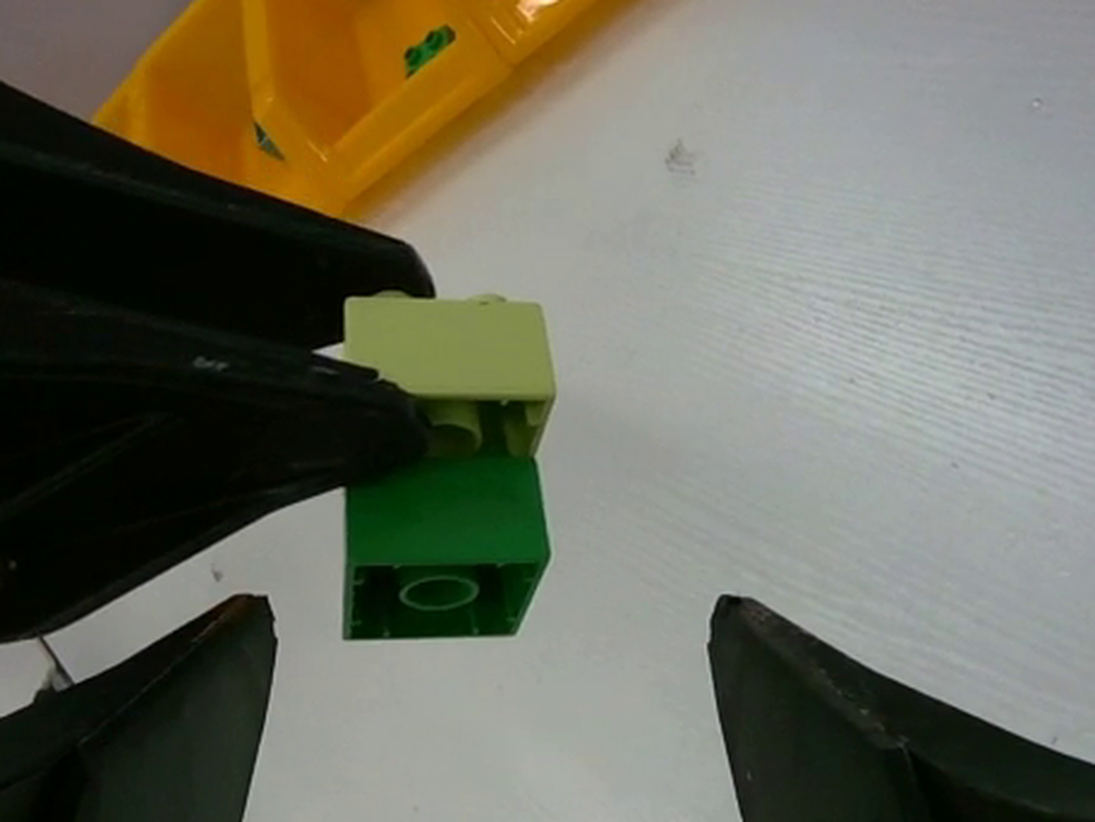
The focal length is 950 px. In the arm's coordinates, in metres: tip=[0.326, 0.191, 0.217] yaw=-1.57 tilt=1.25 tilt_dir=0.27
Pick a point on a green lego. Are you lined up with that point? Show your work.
Green lego: at (444, 535)
Going straight down, the gripper lands at: (521, 621)
Gap right in the image ≈ 0.001 m
Gap up in the image ≈ 0.011 m
Image right, in the arm's axes = (cos(yaw), sin(yaw)) = (cos(-1.57), sin(-1.57)) = (0.001, -1.000)
Image up, in the arm's axes = (-sin(yaw), cos(yaw)) = (1.000, 0.001)
Move = gap right × image right + gap up × image up = 0.001 × (0.001, -1.000) + 0.011 × (1.000, 0.001) = (0.011, -0.001) m
Goal = tip + move = (0.326, 0.191) + (0.011, -0.001) = (0.337, 0.190) m
Distance to move = √(0.011² + (-0.001)²) = 0.011 m
Lined up (within 0.02 m)? 0.011 < 0.02, so yes
